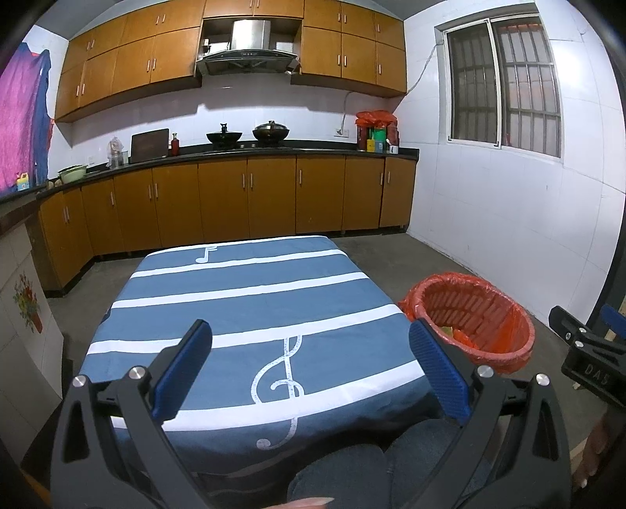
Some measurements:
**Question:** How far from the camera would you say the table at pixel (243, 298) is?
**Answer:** ~1.4 feet

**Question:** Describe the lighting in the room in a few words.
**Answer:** Fairly bright and even

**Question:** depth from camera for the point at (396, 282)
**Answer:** ~4.8 feet

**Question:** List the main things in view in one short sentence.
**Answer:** There is a cloth-covered table, a waste bin, wall and base cabinets, a range hood, two pans, a window and black gripper jaws.

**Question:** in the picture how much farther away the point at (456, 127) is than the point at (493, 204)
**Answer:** ~1.1 feet

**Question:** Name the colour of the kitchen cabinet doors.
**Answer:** Orange-brown

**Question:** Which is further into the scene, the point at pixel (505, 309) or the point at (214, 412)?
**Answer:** the point at pixel (505, 309)

